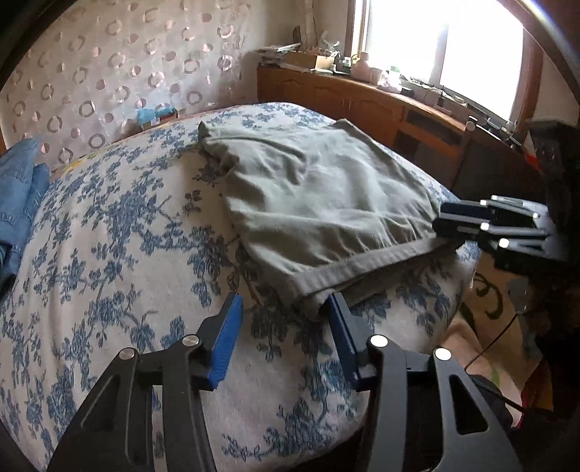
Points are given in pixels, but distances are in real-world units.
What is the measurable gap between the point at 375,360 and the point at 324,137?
25.8 centimetres

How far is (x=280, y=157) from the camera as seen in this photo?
0.652ft

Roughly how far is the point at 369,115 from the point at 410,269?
1.318m

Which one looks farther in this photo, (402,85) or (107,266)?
(402,85)

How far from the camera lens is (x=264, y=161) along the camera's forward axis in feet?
0.617

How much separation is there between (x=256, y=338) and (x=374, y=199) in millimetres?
147

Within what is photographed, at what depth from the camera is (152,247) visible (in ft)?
0.484

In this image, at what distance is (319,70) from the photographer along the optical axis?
49.18 inches

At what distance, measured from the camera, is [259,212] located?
15.0 centimetres

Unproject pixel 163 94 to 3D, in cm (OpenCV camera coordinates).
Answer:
(-96.6, -119.9, 130.5)

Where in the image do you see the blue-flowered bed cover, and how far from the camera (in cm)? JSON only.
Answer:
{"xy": [109, 236], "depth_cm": 15.2}

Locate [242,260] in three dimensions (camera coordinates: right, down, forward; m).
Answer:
(-0.027, 0.011, 0.146)

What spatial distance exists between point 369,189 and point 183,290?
0.563 feet

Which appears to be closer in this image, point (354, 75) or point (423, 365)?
point (423, 365)

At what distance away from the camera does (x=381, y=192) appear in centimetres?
19.2

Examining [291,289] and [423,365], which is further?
[291,289]

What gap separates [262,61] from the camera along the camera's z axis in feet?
5.084

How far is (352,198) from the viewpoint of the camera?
0.599ft
